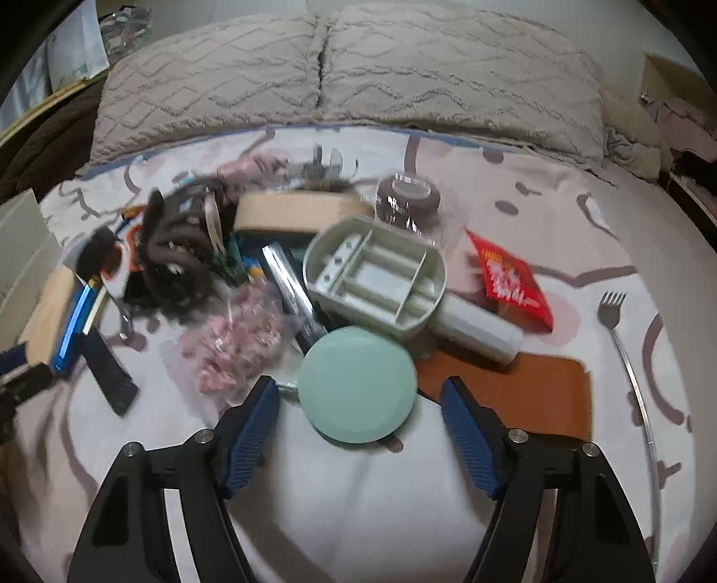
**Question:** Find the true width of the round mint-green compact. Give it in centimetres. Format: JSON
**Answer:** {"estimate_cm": 4.7}

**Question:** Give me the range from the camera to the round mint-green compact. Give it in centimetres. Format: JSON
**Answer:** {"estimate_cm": 10.6}

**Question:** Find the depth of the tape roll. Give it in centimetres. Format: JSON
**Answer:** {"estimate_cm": 17.8}

